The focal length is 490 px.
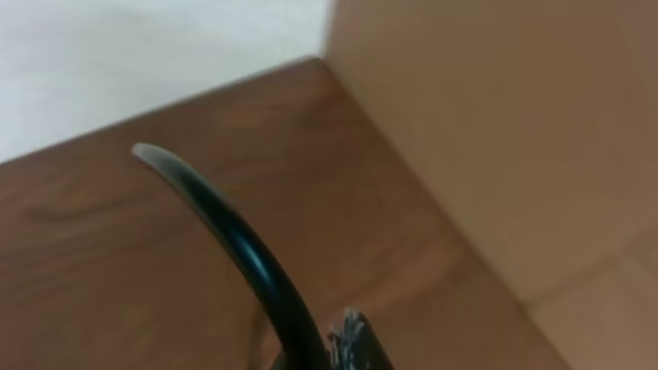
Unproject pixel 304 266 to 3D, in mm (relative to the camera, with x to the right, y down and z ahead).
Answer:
(-26, 85, 511)

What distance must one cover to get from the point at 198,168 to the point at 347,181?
0.172 m

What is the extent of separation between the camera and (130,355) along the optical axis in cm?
43.4

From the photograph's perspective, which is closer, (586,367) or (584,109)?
(584,109)

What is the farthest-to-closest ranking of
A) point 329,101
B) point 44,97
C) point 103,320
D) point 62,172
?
1. point 329,101
2. point 62,172
3. point 44,97
4. point 103,320

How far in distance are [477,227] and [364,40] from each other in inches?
9.90

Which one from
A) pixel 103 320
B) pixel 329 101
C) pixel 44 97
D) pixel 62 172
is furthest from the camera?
pixel 329 101

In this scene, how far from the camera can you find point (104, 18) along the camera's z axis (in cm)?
45.0

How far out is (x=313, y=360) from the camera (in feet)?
0.241

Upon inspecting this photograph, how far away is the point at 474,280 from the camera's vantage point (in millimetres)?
539

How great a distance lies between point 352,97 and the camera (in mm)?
649

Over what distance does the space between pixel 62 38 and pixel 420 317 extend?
0.436 metres

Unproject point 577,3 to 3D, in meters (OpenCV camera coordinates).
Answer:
(0.180, -0.131, 0.356)

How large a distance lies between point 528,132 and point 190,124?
37.3 cm

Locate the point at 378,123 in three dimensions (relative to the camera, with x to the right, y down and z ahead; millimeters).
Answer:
(62, -78, 622)

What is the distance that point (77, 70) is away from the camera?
0.475 m

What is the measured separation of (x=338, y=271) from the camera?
51.5 centimetres

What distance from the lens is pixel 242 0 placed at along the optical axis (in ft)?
1.742

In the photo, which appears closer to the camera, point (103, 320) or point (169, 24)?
point (103, 320)

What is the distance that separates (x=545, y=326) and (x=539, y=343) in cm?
1.8

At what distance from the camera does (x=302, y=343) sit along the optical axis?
75 millimetres

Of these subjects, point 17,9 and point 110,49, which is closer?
point 17,9

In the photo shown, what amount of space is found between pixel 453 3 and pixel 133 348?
0.428 meters
